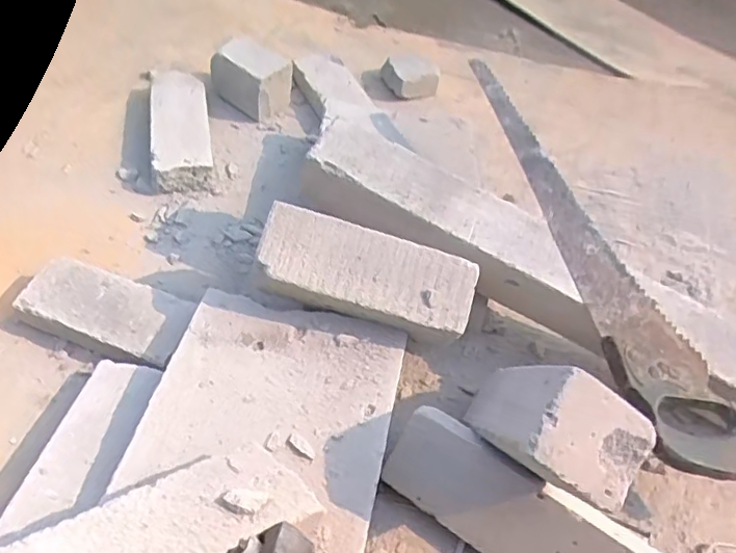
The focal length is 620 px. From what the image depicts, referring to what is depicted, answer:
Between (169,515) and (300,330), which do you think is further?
(300,330)

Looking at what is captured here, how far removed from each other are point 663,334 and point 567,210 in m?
0.153

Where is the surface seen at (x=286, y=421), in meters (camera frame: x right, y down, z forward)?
(-0.069, 0.122, 0.525)

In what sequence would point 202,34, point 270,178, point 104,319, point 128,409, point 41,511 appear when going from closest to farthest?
point 41,511 < point 128,409 < point 104,319 < point 270,178 < point 202,34

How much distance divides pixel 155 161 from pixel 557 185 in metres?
0.492

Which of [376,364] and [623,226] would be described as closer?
[376,364]

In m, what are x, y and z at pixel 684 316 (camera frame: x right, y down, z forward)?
(0.310, 0.039, 0.612)

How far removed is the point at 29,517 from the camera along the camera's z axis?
478 mm

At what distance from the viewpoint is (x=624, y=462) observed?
0.410 metres

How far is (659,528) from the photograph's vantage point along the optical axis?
0.571 m

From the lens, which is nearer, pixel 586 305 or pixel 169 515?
pixel 169 515

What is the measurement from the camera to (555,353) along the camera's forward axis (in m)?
0.701

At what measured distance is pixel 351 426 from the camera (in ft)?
1.726

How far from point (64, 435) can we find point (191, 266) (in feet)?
0.826

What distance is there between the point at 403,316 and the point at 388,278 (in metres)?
0.038

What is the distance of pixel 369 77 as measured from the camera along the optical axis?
1101mm

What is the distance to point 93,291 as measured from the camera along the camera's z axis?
0.641 metres

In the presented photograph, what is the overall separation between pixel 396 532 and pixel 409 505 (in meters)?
0.026

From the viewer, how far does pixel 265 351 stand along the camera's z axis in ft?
1.869

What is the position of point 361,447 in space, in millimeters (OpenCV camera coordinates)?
(-6, 141, 515)

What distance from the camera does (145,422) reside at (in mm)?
511

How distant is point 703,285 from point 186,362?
64.8 centimetres

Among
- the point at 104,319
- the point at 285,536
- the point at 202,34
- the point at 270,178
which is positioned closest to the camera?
the point at 285,536
